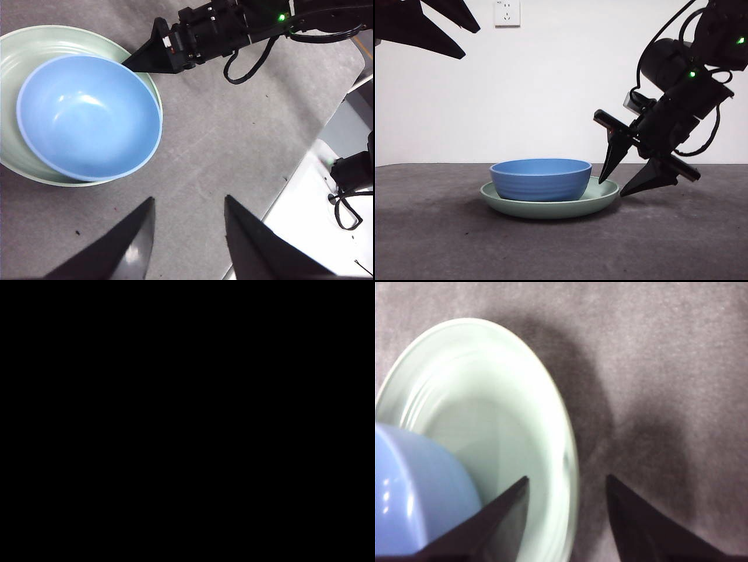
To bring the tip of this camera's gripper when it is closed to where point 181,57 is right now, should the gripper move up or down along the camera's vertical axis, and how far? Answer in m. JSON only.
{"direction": "up", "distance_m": 0.129}

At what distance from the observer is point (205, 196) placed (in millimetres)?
355

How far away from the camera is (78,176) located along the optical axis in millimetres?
249

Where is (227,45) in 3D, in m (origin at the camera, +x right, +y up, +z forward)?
(0.041, 0.108, 0.302)

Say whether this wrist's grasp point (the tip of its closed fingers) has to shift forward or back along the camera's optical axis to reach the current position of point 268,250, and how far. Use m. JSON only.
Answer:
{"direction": "back", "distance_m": 0.047}

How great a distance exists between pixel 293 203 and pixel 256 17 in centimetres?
28.8

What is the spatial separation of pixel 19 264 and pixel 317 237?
400 mm

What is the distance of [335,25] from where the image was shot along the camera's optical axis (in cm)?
26.6

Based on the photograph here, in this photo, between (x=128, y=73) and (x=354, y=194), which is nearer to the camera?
(x=128, y=73)

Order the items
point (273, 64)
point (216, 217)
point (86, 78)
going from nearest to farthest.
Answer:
point (86, 78), point (216, 217), point (273, 64)

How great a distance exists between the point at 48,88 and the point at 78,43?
0.269ft

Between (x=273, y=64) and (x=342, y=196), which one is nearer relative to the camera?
(x=342, y=196)

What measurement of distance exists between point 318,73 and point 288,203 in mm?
371

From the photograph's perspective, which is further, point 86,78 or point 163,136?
point 163,136

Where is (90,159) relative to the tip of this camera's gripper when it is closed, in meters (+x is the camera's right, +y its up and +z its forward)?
(-0.107, 0.009, 0.157)

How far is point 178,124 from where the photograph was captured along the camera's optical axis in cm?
38.0

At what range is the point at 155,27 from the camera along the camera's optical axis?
0.305m

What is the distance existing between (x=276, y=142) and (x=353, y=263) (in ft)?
0.765

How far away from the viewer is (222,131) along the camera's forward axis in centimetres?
41.6

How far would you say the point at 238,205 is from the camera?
0.356 ft

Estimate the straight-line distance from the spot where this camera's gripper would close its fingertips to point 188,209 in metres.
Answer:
0.220

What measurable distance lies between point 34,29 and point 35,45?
17mm

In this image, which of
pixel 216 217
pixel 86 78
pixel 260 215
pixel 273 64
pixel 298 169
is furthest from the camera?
pixel 273 64

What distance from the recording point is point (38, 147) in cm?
26.3

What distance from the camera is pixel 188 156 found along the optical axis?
36.7 centimetres

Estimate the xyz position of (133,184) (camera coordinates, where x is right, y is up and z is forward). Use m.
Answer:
(-0.068, -0.052, 0.316)

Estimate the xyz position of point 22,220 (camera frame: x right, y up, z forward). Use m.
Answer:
(-0.158, -0.075, 0.249)
